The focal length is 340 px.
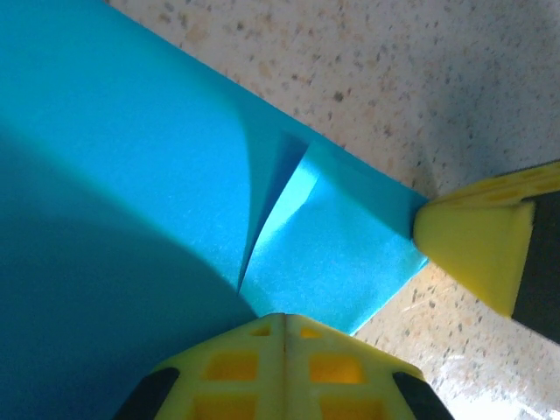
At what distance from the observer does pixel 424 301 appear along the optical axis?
0.130 meters

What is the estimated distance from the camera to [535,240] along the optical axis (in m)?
0.091

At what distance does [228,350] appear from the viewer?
72mm

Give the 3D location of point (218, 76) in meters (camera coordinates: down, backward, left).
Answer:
(-0.034, -0.086, 0.016)

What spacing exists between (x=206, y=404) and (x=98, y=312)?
1.17 inches

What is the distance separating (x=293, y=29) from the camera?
101 millimetres

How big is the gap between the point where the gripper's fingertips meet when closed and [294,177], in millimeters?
44

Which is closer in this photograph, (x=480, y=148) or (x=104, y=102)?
(x=104, y=102)

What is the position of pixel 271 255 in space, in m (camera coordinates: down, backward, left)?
(0.012, -0.092, 0.002)

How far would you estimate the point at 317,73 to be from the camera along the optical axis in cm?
10.5

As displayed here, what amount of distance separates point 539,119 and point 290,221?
0.573 ft

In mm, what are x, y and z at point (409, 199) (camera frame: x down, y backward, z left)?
(-3, -124, -47)

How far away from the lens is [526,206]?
0.296 feet

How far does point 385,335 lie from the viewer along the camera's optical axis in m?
0.118

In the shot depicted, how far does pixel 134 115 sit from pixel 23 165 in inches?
0.91

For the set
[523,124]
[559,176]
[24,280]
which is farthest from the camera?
[523,124]

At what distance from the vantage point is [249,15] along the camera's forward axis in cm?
9.3

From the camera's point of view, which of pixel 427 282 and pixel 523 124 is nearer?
pixel 427 282

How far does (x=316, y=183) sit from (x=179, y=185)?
1.57 inches

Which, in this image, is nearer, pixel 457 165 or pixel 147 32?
pixel 147 32

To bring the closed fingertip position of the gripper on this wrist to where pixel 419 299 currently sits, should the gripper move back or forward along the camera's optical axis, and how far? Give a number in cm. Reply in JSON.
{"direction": "forward", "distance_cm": 3.5}

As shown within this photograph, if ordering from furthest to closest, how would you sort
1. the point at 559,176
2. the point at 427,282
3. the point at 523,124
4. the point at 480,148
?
the point at 523,124
the point at 480,148
the point at 427,282
the point at 559,176

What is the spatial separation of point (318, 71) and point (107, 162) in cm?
6.8

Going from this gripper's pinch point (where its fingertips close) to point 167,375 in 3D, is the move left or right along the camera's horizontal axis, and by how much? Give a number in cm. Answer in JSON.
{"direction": "left", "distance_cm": 2.2}

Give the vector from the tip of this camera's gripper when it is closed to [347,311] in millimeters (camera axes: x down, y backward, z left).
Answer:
(-2, -14, -20)

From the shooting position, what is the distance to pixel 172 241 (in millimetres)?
78
